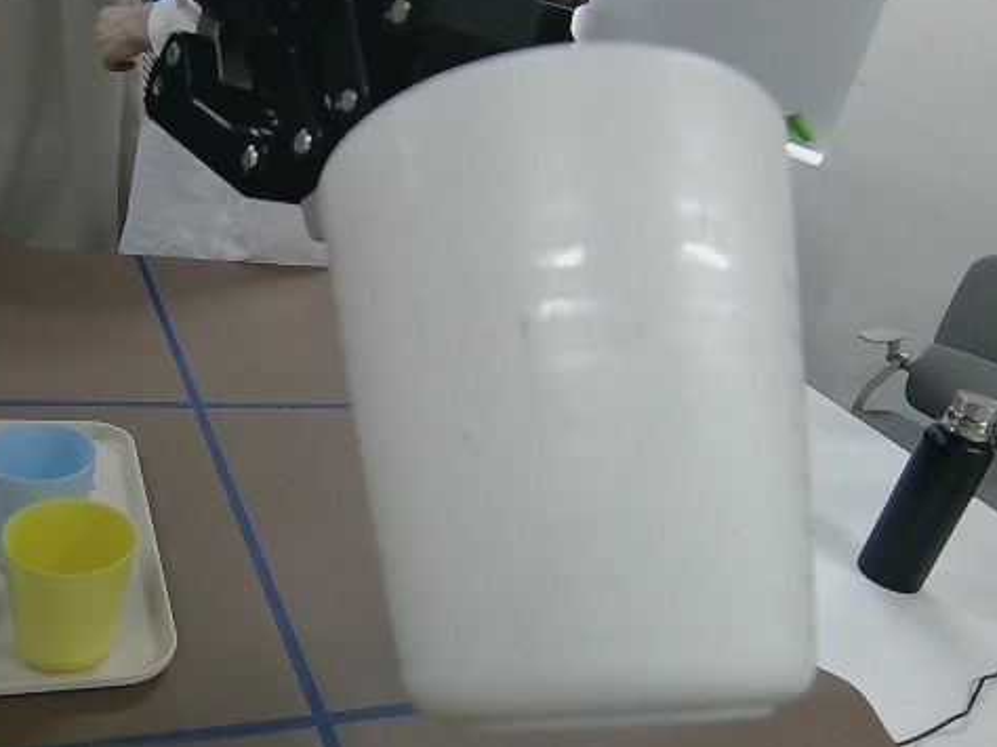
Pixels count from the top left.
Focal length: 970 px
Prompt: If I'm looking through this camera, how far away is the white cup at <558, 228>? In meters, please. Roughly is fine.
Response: 0.13 m.

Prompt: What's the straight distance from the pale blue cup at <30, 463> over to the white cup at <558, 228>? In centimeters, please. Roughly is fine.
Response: 59 cm.

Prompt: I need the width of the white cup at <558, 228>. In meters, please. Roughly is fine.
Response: 0.07 m.

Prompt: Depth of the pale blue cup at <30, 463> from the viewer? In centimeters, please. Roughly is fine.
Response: 66 cm.

